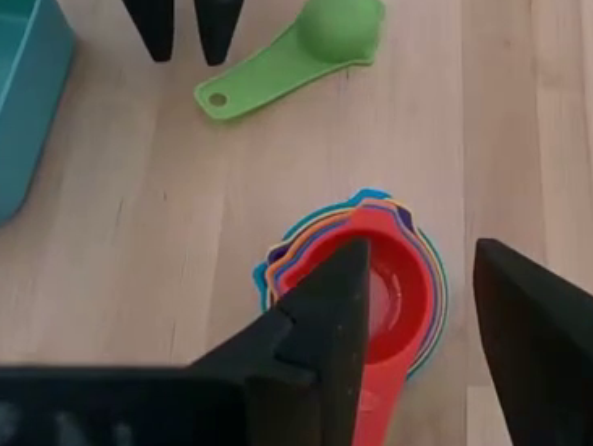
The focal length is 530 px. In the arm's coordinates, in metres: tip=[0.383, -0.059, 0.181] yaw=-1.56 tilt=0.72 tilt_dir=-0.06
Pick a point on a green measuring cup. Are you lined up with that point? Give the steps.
Green measuring cup: at (289, 55)
Where the gripper would land, going straight down: (377, 319)
Error right in the image: about -0.051 m
Error up in the image: about 0.164 m
Image right, in the arm's axes = (cos(yaw), sin(yaw)) = (cos(-1.56), sin(-1.56)) = (0.011, -1.000)
Image up, in the arm's axes = (-sin(yaw), cos(yaw)) = (1.000, 0.011)
Move = error right * image right + error up * image up = -0.051 * (0.011, -1.000) + 0.164 * (1.000, 0.011) = (0.163, 0.053) m
New position = tip + move = (0.383, -0.059) + (0.163, 0.053) = (0.546, -0.006) m
Distance to move = sqrt(0.163^2 + 0.053^2) = 0.171 m
Lined up (within 0.02 m)? 0.171 >= 0.02, so no
